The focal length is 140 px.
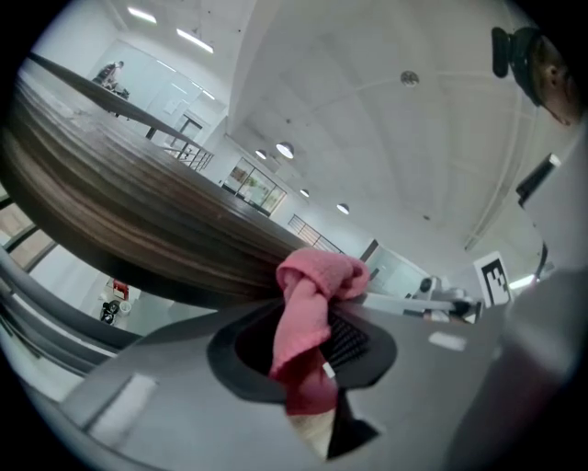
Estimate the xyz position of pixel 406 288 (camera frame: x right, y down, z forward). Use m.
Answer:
(4.637, 2.526, 4.565)

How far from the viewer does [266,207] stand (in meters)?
8.465

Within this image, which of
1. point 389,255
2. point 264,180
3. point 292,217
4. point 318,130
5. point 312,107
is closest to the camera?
point 312,107

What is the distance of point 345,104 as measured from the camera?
234.1 cm

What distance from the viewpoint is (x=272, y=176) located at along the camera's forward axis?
7572 millimetres

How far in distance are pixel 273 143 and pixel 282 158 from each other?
103.3cm

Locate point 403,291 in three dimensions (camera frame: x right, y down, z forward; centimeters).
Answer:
(452.2, 264.1, 458.5)

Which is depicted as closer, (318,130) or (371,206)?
(318,130)

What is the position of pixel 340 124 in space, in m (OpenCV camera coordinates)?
(1.186, -2.709, 3.035)

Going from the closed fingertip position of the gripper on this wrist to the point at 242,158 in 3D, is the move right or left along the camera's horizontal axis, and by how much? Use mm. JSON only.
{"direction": "left", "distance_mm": 2717}

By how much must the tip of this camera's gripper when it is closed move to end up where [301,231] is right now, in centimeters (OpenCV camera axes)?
(37.5, 14.4, 780.1)

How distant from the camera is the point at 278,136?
525.2 cm

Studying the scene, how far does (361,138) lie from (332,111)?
1.011 m

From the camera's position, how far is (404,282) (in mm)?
4713

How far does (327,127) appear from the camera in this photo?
3399 mm

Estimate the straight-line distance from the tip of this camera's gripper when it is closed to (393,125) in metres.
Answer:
3.486

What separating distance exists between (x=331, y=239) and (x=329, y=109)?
5.161 m

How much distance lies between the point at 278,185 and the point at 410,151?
6.815m

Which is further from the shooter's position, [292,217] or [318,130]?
[292,217]

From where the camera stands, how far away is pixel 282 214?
8.877m

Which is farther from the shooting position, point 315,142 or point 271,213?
point 271,213

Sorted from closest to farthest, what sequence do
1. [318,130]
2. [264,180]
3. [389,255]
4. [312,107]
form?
[312,107]
[318,130]
[389,255]
[264,180]

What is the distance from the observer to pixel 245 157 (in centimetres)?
644.2

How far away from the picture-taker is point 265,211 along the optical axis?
8.519 m

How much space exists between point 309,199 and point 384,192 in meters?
4.760

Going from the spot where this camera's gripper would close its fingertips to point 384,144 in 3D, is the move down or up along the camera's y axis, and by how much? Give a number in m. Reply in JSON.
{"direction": "up", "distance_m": 2.043}

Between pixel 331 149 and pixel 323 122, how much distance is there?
1.064 metres
